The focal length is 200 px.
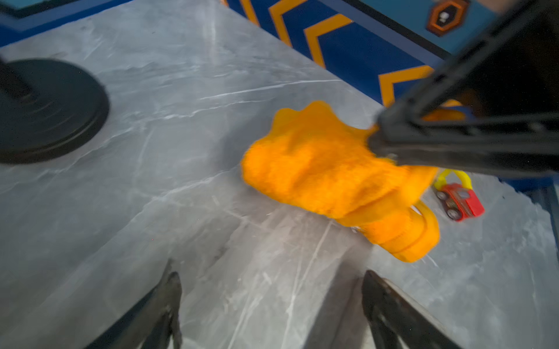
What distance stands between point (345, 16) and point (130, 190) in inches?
16.22

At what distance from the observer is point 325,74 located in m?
0.333

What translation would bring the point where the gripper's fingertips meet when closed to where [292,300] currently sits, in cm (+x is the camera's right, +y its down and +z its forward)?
(1.7, 5.6, 7.7)

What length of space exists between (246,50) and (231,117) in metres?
0.137

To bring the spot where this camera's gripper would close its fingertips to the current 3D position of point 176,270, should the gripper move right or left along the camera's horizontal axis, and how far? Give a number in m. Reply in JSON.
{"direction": "left", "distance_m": 0.082}

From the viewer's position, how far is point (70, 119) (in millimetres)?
185

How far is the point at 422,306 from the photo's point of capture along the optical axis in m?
0.195

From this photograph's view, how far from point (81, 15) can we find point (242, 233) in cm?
35.5

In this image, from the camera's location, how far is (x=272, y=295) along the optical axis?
0.561 ft

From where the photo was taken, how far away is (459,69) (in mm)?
95

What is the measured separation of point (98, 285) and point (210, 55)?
0.283 metres

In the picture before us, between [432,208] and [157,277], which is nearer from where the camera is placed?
[157,277]

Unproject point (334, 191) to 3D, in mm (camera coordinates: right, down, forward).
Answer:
(45, 14, 146)

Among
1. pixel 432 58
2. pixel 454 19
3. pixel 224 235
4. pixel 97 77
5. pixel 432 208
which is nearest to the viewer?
pixel 224 235

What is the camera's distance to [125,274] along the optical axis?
0.509ft

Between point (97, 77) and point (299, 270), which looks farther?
point (97, 77)

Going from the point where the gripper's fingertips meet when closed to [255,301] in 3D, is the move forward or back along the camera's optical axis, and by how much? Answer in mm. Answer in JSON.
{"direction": "forward", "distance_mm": 71}

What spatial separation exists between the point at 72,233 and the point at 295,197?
0.603ft

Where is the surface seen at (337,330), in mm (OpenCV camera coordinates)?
(56, 129, 170)

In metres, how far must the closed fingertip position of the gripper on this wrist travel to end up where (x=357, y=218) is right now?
0.085

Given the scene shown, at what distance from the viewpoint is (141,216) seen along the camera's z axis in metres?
0.176

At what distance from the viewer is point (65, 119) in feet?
0.601

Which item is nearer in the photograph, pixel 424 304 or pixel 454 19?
pixel 424 304

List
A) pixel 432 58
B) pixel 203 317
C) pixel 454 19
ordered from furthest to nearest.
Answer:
pixel 432 58, pixel 454 19, pixel 203 317

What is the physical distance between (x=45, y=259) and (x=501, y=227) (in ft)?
1.643

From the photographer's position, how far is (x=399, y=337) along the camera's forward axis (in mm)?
78

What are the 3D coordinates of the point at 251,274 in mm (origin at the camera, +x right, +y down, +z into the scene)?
(-19, 86, 175)
